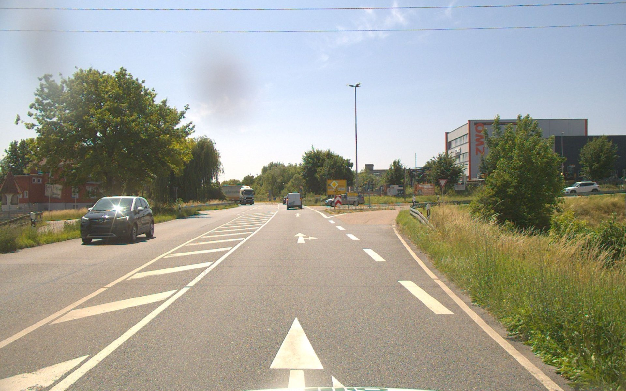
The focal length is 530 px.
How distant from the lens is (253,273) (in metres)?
10.6

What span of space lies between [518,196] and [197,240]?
109 ft

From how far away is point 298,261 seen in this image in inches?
490

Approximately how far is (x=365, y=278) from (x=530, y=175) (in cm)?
3740

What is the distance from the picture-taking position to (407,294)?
8305 mm

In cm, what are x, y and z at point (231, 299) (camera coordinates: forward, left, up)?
(794, 131, -155)

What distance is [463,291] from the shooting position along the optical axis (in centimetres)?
856

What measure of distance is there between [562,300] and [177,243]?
14.4 meters

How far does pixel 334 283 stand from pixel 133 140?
119ft

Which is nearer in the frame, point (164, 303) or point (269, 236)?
point (164, 303)

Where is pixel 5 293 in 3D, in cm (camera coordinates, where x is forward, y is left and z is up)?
(853, 507, -156)

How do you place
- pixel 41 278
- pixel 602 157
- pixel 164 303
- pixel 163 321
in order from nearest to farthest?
1. pixel 163 321
2. pixel 164 303
3. pixel 41 278
4. pixel 602 157

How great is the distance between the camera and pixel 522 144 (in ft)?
142

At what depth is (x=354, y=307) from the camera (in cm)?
737

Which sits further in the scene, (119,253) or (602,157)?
(602,157)

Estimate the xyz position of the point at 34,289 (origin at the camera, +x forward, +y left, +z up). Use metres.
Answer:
(8.72, 4.69, -1.53)

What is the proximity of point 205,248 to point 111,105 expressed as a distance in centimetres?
2908

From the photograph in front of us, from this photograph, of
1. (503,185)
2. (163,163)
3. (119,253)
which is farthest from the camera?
(163,163)

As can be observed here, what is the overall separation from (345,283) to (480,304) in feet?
8.48

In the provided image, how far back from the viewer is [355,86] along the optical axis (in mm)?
59737

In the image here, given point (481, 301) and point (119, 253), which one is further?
point (119, 253)

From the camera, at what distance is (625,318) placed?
3998mm

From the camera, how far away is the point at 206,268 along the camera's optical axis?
11.3 metres
